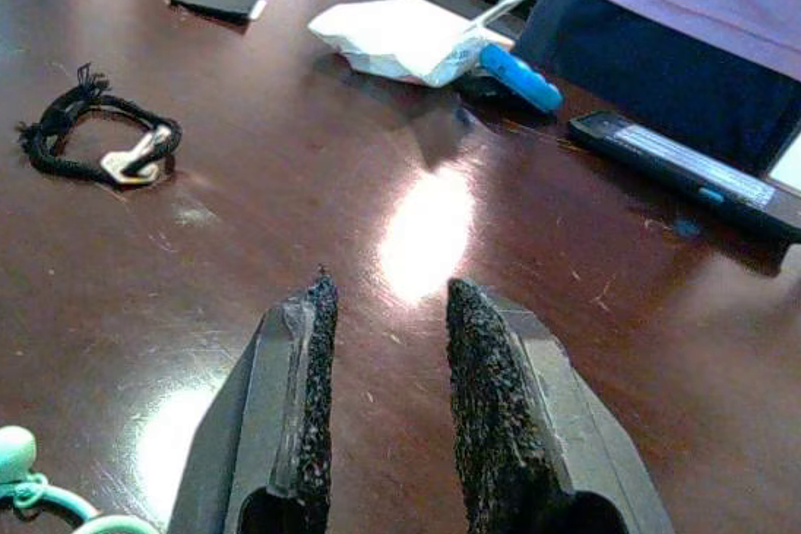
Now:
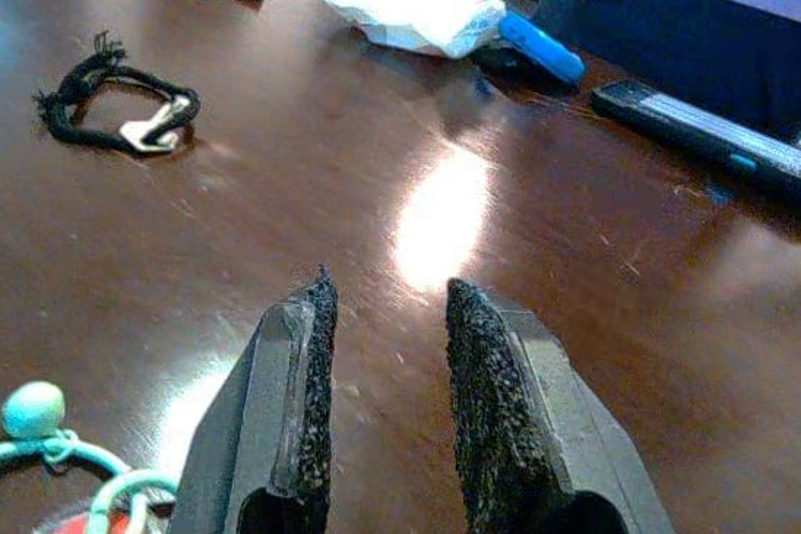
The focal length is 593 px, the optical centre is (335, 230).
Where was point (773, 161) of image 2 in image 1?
[740, 195]
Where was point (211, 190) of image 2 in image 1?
[189, 224]
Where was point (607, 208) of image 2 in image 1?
[579, 242]
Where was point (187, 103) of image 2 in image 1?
[169, 133]
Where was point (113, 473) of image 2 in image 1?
[82, 518]
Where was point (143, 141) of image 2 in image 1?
[124, 173]
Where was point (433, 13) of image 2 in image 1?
[414, 44]
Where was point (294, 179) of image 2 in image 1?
[273, 212]
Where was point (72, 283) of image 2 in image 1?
[48, 320]
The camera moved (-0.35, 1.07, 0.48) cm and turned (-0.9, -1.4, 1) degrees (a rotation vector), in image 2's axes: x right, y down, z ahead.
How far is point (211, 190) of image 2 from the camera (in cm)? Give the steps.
Same point in image 1: (189, 224)
Lens distortion: small
Corrected for the turn = (189, 224) rotated by (0.9, 1.4, -1) degrees = (204, 217)
Shift in y = 217 - 190 = 27 px
Pixels from centre = 217 - 230 = -13 px
Depth = (focal length × move down - pixels from centre × move ahead) / shift = (593 × 1.07 - (-13) × 0.48) / 27 = (634.51 - (-6.24)) / 27 = 640.75 / 27 = 23.7 cm
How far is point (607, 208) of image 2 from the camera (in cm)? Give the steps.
Same point in image 1: (579, 242)
Lens distortion: small
Corrected for the turn = (579, 242) rotated by (0.9, 1.4, -1) degrees = (596, 228)
Shift in y = 228 - 208 = 20 px
Pixels from centre = 228 - 230 = -2 px
Depth = (focal length × move down - pixels from centre × move ahead) / shift = (593 × 1.07 - (-2) × 0.48) / 20 = (634.51 - (-0.96)) / 20 = 635.47 / 20 = 31.8 cm
